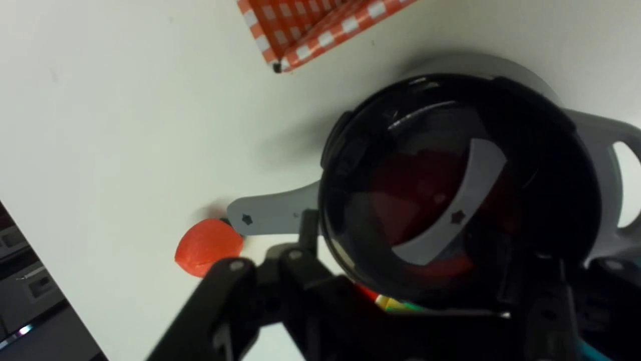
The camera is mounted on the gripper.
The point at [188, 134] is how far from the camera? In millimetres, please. It's about 314 millimetres away.
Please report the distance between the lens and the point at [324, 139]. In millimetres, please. Roughly 263 millimetres.
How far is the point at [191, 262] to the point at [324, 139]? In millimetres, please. I get 145 millimetres.
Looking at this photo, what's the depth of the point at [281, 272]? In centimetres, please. It's 11.7 centimetres away.
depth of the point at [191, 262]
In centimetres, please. Estimated at 29.3 centimetres.
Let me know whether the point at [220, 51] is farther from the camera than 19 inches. No.
